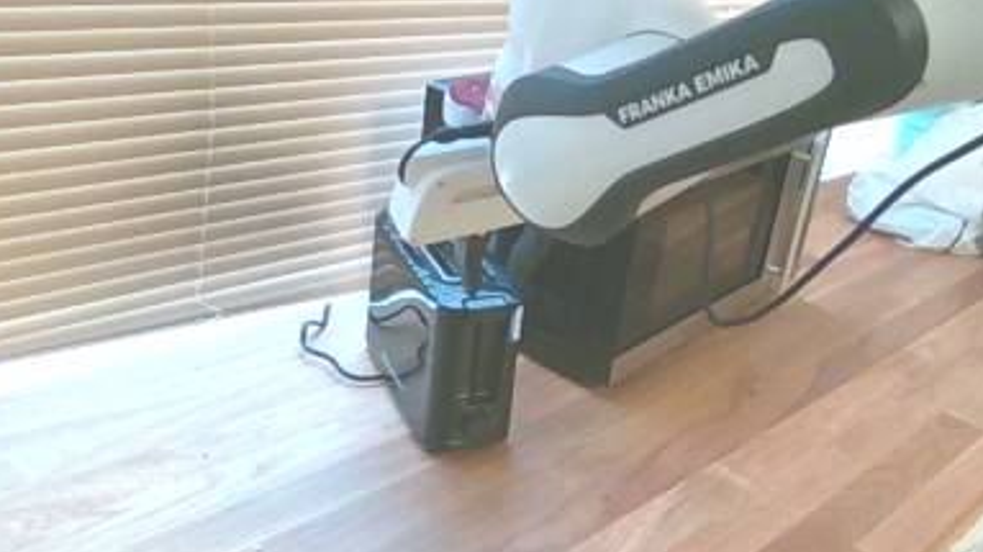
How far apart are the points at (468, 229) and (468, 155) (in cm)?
6.8
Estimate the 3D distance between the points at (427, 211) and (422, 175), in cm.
2.9
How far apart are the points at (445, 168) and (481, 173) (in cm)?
2.8
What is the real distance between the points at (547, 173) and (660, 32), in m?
0.121
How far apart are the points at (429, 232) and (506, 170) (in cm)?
18.1
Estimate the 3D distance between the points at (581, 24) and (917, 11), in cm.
23.5
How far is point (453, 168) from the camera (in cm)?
68.3
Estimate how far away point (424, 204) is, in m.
0.695
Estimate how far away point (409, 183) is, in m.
0.696
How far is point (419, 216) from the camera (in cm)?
70.3
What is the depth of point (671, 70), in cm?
47.9
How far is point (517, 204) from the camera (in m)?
0.564
